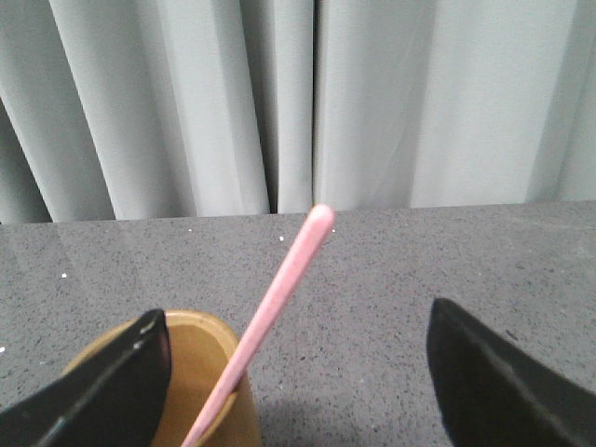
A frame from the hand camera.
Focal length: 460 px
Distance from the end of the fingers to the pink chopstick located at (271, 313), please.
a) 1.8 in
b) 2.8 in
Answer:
a)
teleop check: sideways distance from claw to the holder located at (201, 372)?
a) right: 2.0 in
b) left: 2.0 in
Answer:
b)
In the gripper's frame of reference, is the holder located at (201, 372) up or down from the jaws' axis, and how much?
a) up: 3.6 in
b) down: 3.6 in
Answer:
b)
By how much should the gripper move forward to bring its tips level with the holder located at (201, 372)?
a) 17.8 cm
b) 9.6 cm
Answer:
b)
